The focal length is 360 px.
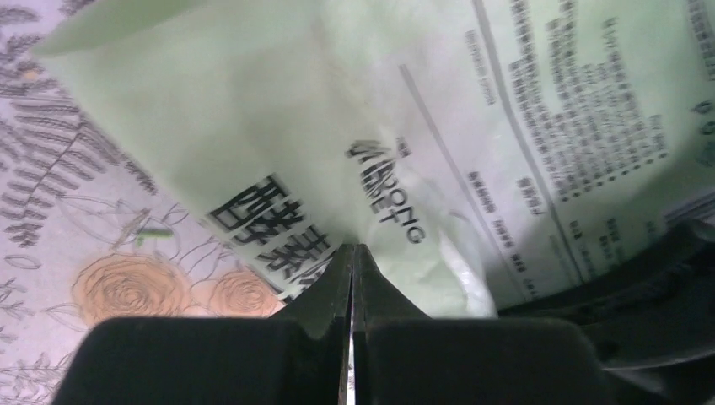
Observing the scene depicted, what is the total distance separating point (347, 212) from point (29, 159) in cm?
10.2

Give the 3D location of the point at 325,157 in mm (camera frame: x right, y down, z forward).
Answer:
(-12, -17, 128)

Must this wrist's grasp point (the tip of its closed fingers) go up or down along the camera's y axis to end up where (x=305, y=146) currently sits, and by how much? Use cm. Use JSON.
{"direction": "up", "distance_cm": 3.9}

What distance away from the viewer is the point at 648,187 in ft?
0.465

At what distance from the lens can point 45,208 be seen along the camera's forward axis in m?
0.117

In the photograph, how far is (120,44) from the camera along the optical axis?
0.323 ft

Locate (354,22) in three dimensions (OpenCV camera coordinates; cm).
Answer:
(-0.1, -5.5, 10.8)

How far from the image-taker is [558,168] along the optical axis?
139mm

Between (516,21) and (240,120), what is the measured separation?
0.092 m

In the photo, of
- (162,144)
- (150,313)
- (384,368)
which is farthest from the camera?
(150,313)

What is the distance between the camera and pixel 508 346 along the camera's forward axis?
33 millimetres

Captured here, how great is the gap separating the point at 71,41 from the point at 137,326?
0.101m

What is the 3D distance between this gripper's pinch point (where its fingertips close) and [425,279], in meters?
0.033

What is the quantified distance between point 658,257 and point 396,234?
0.098 meters

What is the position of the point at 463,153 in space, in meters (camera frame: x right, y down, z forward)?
(0.039, -0.020, 0.135)

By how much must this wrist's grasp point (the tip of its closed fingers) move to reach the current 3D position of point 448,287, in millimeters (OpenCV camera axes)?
(41, 16, 7)

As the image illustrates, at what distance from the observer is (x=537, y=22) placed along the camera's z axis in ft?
0.371

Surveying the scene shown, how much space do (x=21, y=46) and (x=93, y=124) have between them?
0.080ft

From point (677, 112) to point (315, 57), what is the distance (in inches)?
5.13

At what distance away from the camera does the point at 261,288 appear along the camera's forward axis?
0.149m

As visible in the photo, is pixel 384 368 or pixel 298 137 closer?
pixel 384 368

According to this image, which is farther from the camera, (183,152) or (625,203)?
(625,203)

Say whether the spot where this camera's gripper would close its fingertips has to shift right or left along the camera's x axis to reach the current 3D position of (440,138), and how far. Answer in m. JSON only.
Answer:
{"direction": "right", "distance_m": 0.032}

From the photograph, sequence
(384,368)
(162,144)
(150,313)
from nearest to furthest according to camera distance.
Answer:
(384,368) → (162,144) → (150,313)

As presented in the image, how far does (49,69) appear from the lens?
9.8 centimetres

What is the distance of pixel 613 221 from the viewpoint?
148mm

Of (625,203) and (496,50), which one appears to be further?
(625,203)
